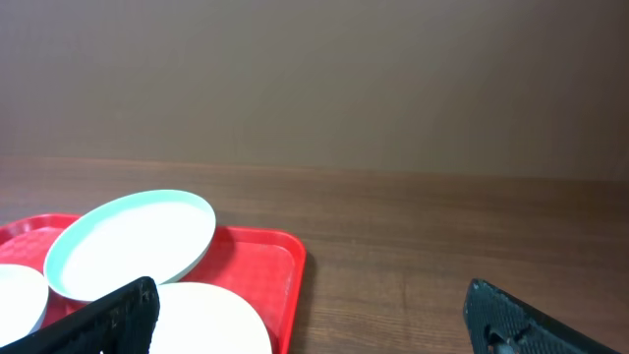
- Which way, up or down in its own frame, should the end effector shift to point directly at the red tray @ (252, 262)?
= down
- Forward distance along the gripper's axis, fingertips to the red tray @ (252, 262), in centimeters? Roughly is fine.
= 23
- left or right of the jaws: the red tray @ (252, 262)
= left
